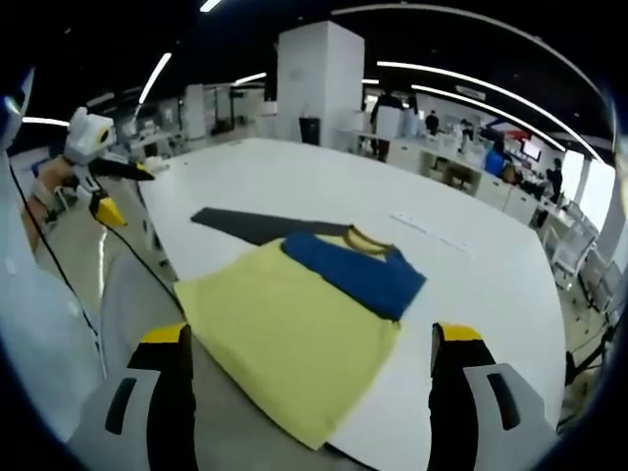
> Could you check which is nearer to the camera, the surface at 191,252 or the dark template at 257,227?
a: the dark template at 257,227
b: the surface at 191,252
b
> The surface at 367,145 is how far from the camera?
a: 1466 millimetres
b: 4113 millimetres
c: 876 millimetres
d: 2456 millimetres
b
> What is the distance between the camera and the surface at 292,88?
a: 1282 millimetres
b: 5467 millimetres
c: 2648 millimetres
c
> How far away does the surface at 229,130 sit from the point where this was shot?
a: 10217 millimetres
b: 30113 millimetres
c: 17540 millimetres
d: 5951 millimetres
d
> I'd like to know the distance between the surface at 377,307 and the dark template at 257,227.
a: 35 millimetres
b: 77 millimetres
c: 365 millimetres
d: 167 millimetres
c
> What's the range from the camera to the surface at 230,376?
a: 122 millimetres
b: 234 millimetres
b
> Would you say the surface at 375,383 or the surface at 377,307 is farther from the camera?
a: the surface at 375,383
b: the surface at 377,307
b
